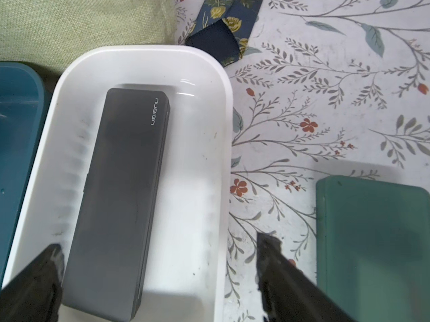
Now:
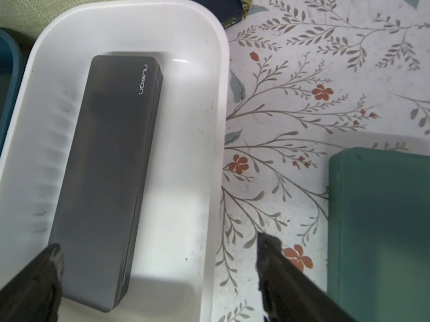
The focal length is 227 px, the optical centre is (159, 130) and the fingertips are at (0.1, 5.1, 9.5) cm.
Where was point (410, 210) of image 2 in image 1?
[382, 228]
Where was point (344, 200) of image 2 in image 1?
[329, 219]
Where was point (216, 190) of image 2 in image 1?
[223, 212]
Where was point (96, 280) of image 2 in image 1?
[114, 295]
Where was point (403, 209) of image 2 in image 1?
[376, 228]
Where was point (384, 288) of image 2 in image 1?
[364, 295]
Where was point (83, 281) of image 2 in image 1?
[101, 296]
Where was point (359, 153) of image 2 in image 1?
[340, 181]
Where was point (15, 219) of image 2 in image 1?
[37, 238]
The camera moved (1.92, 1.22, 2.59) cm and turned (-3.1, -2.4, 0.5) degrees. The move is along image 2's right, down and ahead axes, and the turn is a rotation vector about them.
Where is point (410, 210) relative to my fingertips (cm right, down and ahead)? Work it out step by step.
In image 1: (382, 228)
Lens distortion: small
With the camera's turn undone = (382, 228) rotated by (3.1, 2.4, -0.5) degrees = (397, 216)
Shift in x = 397 - 410 = -13 px
Pixels from centre = 397 - 159 = 238 px
Depth = (focal length · move right - pixels from centre · move ahead) / shift = (227 · 1.92 - 238 · 2.59) / (-13) = (435.84 - 616.42) / (-13) = -180.58 / (-13) = 13.9 cm
Right of the camera ≈ 15.4 cm
Down from the camera ≈ 4.6 cm
From the fingertips = (right, down, depth) - fingertips = (15.4, 4.6, 13.9) - (0.1, 5.1, 9.5) = (15.3, -0.5, 4.4) cm
Is that point where the fingertips would close? no
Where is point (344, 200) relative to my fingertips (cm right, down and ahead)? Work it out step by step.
In image 1: (329, 219)
Lens distortion: small
With the camera's turn undone = (329, 219) rotated by (3.1, 2.4, -0.5) degrees = (341, 206)
Shift in y = 206 - 200 = 6 px, too small to triangulate
Depth ≈ 15.6 cm
Right of the camera ≈ 12.7 cm
Down from the camera ≈ 4.5 cm
From the fingertips = (right, down, depth) - fingertips = (12.7, 4.5, 15.6) - (0.1, 5.1, 9.5) = (12.6, -0.6, 6.1) cm
Is that point where the fingertips would close? no
